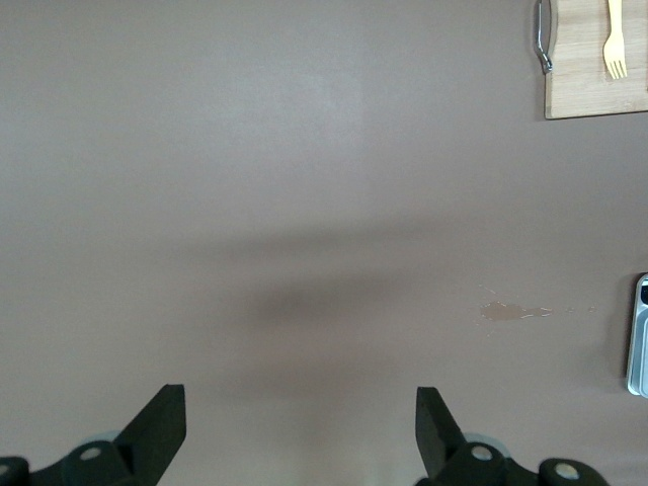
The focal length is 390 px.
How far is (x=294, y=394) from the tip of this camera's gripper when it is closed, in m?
0.486

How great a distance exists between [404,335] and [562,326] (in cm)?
25.0

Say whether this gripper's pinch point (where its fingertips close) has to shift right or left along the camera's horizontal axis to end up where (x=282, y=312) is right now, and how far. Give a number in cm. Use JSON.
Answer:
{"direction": "left", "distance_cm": 5.5}

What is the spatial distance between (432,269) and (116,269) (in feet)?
1.506

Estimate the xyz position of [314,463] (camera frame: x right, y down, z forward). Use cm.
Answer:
(-2.1, 35.8, 64.8)

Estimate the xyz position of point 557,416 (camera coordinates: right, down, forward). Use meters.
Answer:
(0.383, 0.282, 0.647)

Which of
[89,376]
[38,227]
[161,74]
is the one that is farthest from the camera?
[89,376]

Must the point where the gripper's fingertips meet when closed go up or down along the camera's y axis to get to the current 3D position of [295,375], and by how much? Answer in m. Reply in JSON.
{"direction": "down", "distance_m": 0.136}

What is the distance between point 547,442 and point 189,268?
2.134ft

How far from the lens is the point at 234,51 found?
1.649 feet

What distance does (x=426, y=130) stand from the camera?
535 mm

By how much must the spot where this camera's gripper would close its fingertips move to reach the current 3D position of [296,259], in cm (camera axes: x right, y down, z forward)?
(-3.4, -4.5, 40.4)

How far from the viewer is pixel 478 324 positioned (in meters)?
0.603

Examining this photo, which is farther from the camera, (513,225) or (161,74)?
(513,225)

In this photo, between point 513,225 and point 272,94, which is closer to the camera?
point 272,94

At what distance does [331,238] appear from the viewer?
563 mm

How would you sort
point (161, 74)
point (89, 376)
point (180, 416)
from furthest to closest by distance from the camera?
1. point (89, 376)
2. point (161, 74)
3. point (180, 416)

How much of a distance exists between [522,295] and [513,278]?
0.031 metres

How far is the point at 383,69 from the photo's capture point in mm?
515

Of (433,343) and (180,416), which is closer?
(180,416)

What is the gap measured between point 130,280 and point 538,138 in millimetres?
614

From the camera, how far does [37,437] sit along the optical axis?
617 millimetres

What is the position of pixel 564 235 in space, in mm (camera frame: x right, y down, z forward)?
(351, -18, 577)

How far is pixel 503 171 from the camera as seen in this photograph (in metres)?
0.552

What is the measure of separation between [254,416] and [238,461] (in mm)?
89

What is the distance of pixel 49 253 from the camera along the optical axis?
1.809 ft

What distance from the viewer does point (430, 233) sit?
568mm
